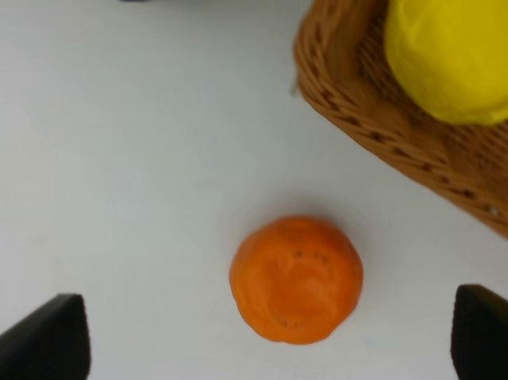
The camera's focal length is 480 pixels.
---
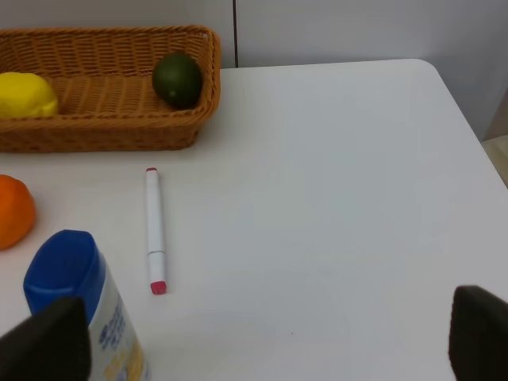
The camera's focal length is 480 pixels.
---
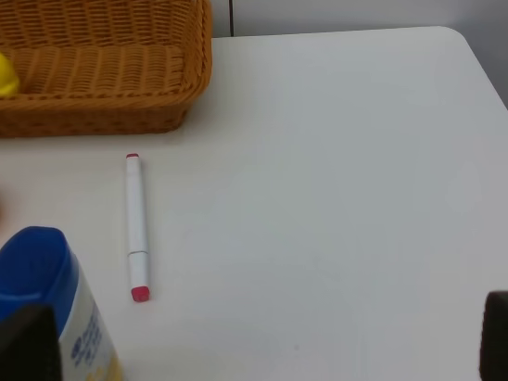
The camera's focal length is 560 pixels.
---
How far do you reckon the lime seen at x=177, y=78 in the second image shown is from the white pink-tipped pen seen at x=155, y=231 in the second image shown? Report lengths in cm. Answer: Around 18.9 cm.
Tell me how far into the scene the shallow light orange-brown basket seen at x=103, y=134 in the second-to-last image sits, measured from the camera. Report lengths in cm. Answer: Around 50.9 cm.
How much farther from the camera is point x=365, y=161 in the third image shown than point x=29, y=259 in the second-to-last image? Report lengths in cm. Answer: 7.4 cm.
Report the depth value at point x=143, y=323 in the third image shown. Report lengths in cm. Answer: Around 40.7 cm.
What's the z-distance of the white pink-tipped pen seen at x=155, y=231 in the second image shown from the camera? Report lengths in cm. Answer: Around 45.0 cm.
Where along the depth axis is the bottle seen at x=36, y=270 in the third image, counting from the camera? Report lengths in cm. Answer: Around 25.0 cm.
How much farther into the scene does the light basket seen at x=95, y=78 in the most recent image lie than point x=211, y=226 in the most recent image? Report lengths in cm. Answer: Around 13.4 cm.
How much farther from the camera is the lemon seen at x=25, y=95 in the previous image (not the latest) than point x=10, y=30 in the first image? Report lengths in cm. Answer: 24.8 cm.
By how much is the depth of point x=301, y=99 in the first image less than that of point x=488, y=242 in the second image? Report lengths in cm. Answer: 16.1 cm.
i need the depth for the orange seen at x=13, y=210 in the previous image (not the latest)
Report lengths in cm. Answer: Around 43.3 cm.
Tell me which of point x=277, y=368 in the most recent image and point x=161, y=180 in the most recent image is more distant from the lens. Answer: Point x=161, y=180 in the most recent image.
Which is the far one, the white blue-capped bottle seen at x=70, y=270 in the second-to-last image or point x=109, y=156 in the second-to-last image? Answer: Point x=109, y=156 in the second-to-last image.
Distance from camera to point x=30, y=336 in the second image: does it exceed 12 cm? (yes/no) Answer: No.
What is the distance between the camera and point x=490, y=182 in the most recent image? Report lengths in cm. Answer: Around 50.2 cm.
